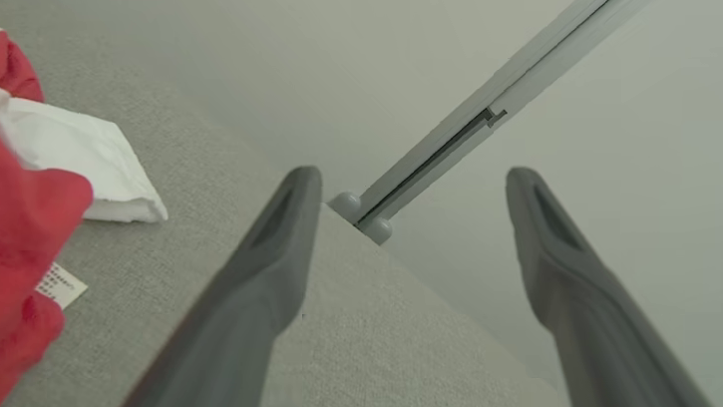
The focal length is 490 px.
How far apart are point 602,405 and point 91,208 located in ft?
0.883

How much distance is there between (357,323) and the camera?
377mm

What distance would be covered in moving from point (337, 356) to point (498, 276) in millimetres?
564

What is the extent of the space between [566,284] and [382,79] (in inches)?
25.65

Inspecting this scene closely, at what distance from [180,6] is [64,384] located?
0.592m

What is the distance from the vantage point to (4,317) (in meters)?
0.170

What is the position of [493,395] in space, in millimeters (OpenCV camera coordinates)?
(118, 172, 444)

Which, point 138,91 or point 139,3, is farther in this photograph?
point 139,3

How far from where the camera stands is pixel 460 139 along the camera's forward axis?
736 millimetres

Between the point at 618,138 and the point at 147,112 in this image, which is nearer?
the point at 147,112

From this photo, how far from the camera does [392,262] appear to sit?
490 millimetres

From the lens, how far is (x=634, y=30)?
0.616 meters

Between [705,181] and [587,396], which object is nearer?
[587,396]

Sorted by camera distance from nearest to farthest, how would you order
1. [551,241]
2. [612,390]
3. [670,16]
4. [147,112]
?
[612,390] → [551,241] → [147,112] → [670,16]

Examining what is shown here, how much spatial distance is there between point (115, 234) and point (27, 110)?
0.251ft

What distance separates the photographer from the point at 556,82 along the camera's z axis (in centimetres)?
66.9

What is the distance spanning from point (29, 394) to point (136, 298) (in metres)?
0.065

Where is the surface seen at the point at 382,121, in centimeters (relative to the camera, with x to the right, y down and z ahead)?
(3.2, -12.2, 73.1)

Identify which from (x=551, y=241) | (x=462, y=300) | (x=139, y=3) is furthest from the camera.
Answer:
(x=462, y=300)

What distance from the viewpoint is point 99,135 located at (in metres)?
0.288

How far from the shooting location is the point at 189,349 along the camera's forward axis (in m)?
0.071

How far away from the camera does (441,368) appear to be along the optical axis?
0.414 m

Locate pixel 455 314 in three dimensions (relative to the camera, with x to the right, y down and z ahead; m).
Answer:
(0.097, 0.114, 0.506)
